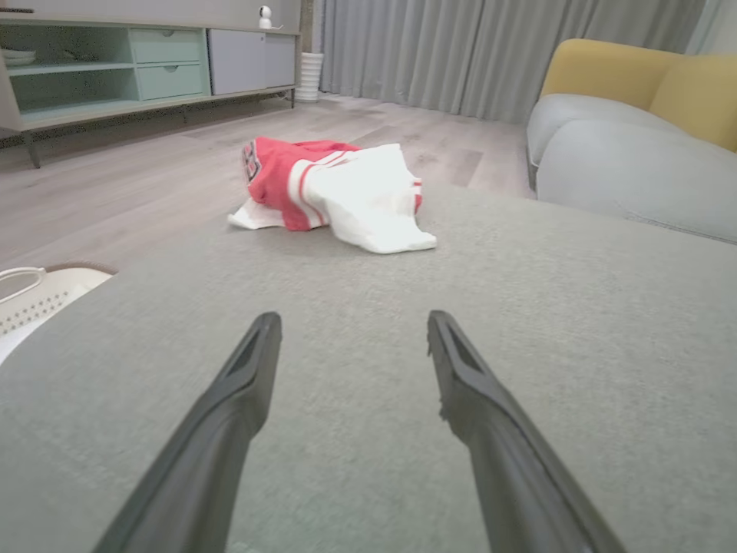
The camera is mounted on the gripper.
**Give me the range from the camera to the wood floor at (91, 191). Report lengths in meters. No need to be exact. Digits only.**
1.2

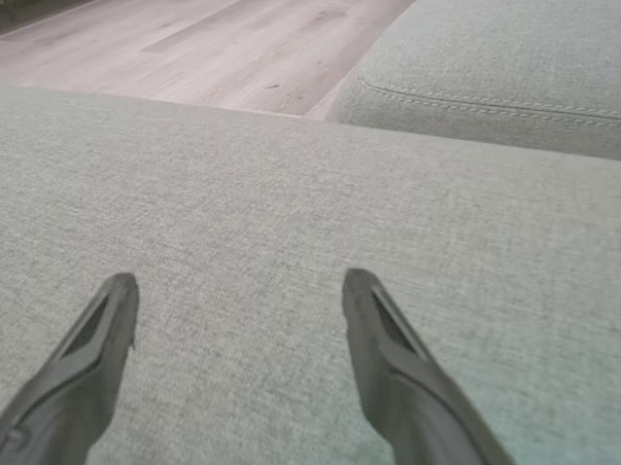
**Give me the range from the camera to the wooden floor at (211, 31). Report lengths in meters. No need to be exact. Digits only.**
1.7

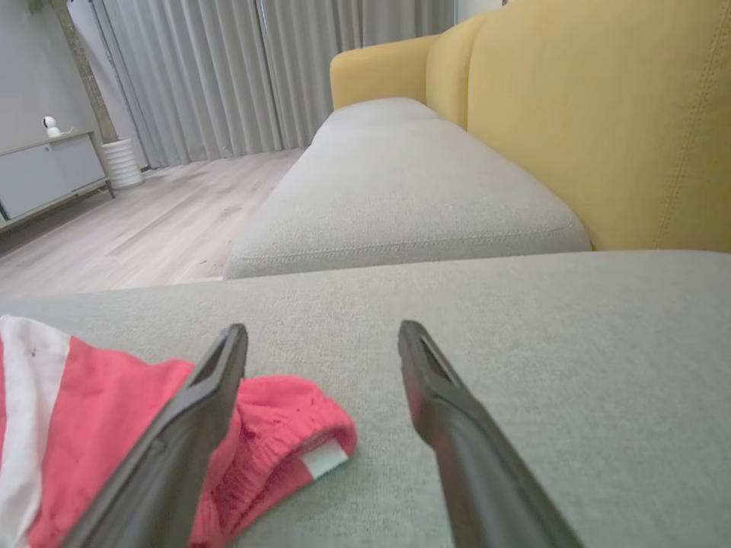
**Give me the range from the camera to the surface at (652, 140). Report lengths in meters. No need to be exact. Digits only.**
0.5

